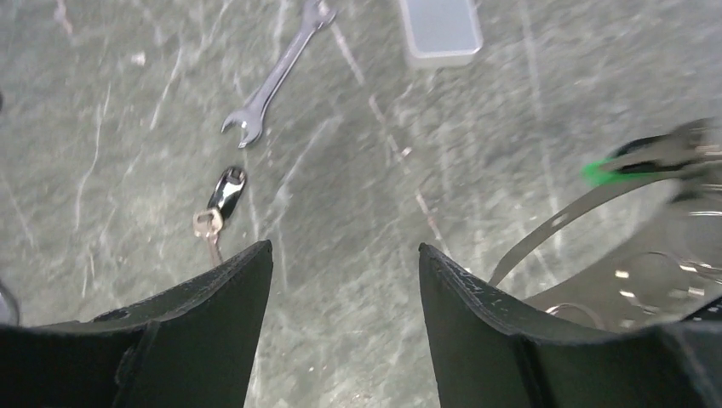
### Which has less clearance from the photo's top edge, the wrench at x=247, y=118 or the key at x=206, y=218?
the wrench

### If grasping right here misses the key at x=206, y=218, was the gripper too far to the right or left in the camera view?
right

